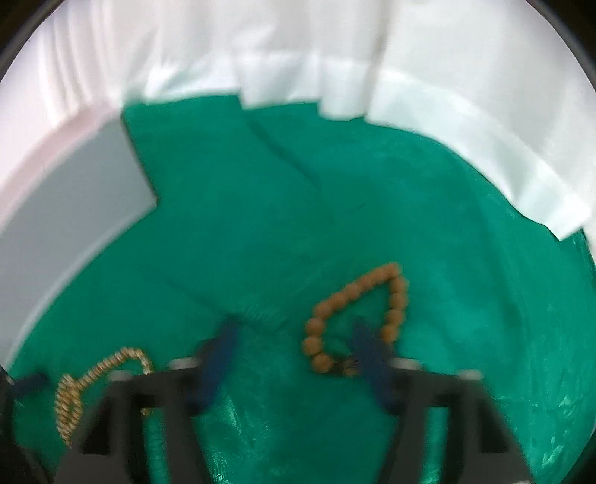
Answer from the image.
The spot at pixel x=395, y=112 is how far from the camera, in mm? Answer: 264
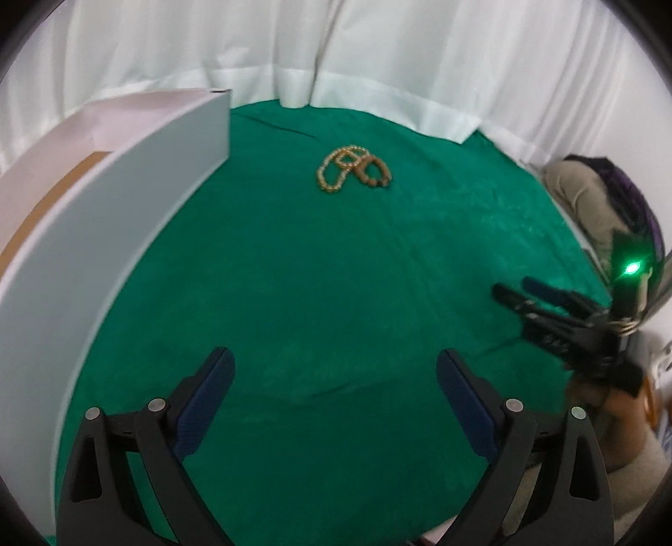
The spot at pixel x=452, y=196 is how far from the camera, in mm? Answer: 358
